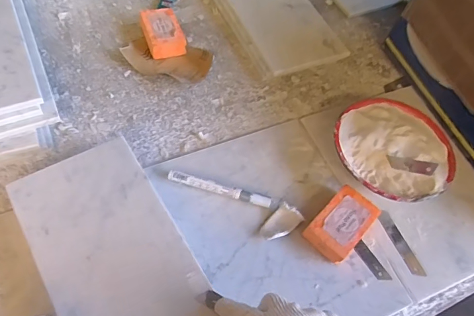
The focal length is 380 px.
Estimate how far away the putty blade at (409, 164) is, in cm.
49.5
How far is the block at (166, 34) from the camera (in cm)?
65.8
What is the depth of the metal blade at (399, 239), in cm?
52.1
